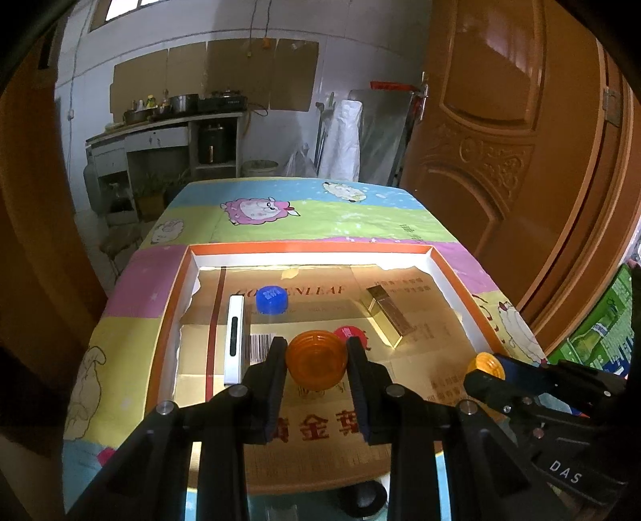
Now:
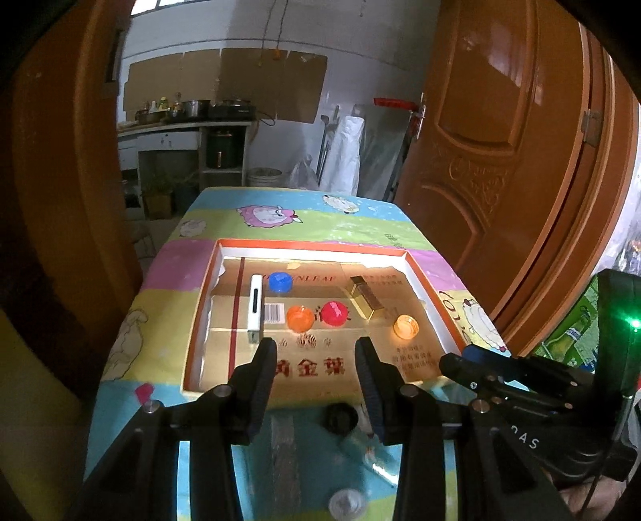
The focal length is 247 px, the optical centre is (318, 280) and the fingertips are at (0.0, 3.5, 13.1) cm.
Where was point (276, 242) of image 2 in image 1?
[267, 244]
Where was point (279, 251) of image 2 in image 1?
[270, 255]
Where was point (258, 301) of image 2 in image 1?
[239, 335]
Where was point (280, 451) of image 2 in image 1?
out of view
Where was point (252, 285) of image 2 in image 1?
[231, 312]
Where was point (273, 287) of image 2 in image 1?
[262, 308]
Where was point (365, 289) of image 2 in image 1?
[387, 303]
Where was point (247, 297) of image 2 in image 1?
[225, 328]
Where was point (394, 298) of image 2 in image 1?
[423, 311]
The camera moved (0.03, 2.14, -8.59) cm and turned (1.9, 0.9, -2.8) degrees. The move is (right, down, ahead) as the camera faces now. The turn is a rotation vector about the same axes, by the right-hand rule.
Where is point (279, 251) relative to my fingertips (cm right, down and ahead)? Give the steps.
Match in image 1: (270, 255)
Lens distortion: small
Without the rotation = (270, 255) rotated by (-1.9, -0.9, 2.8) degrees = (267, 261)
Shift in x = 267 - 279 = -12 px
Pixels from centre = 267 - 318 = -51 px
Depth = (focal length × move right - pixels from centre × move ahead) / shift = (247 × 0.03 - (-51) × (-8.59)) / (-12) = (7.41 - 438.09) / (-12) = -430.68 / (-12) = 35.9 cm
Right of the camera ≈ -5.8 cm
Down from the camera ≈ -4.3 cm
Offset = (right, down, depth) - fingertips = (-5.8, -4.3, 35.9) - (0.0, 3.5, 13.1) = (-5.8, -7.8, 22.8) cm
Is that point where the fingertips would close? no
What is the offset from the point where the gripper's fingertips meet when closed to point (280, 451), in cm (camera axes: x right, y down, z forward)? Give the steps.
Match in image 1: out of view, so can't triangulate
Estimated depth ≈ 15.3 cm
Right of the camera ≈ -2.9 cm
Down from the camera ≈ 13.0 cm
Offset = (right, down, depth) - fingertips = (-2.9, 13.0, 15.3) - (0.0, 3.5, 13.1) = (-2.9, 9.5, 2.2) cm
Is that point where the fingertips would close? no
